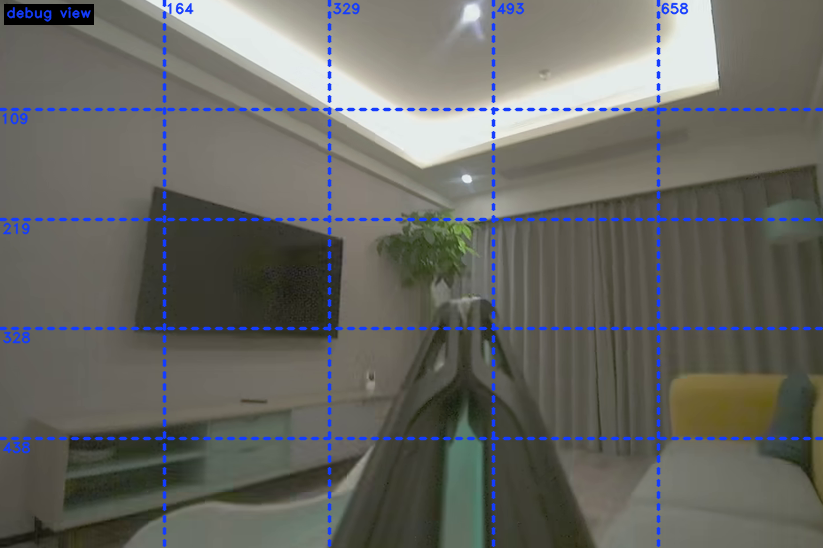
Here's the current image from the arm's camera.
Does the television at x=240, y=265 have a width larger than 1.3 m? No
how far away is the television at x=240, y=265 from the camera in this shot It's roughly 2.41 m from the lens.
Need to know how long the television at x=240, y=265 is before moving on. About 1.14 m, I think.
